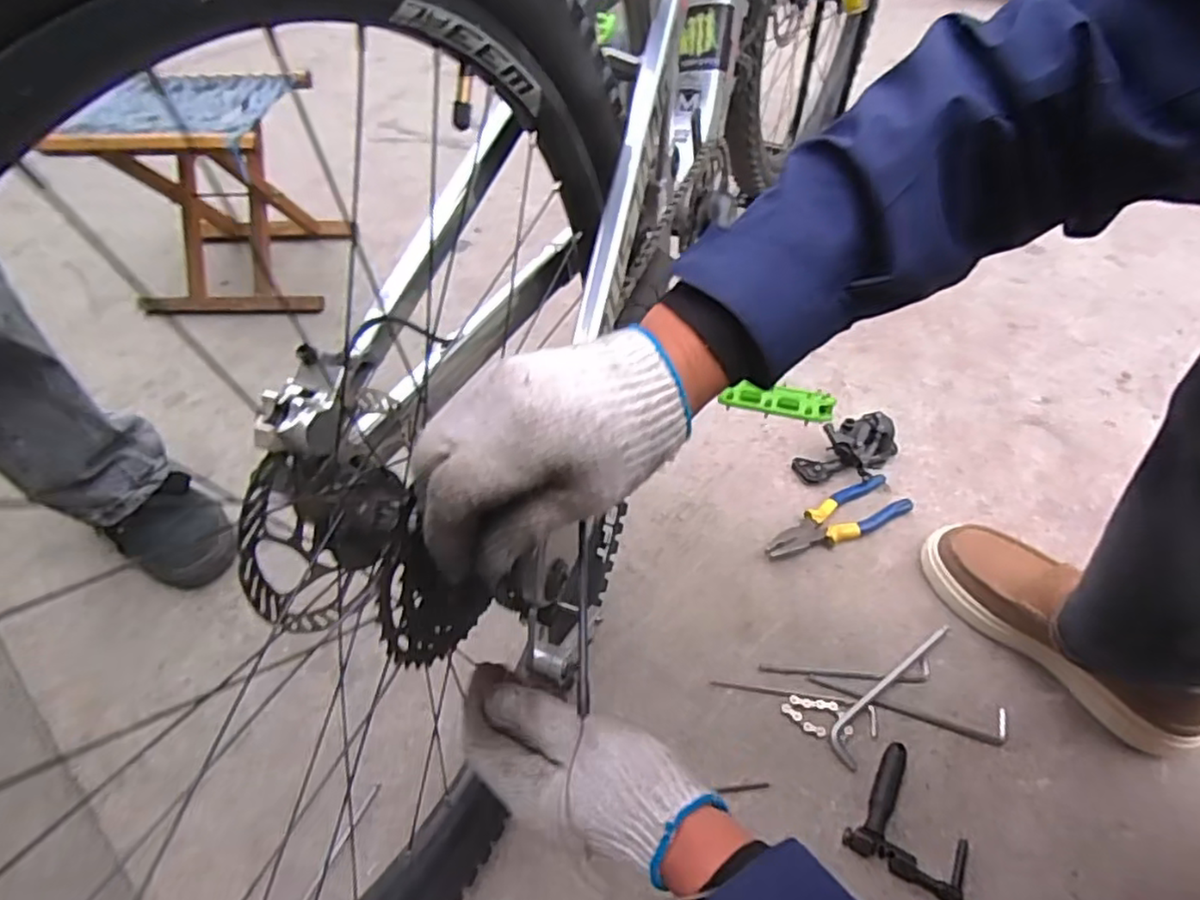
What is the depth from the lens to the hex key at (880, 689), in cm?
66.0
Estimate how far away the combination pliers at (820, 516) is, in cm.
80.7
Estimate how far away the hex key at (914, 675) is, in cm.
68.9
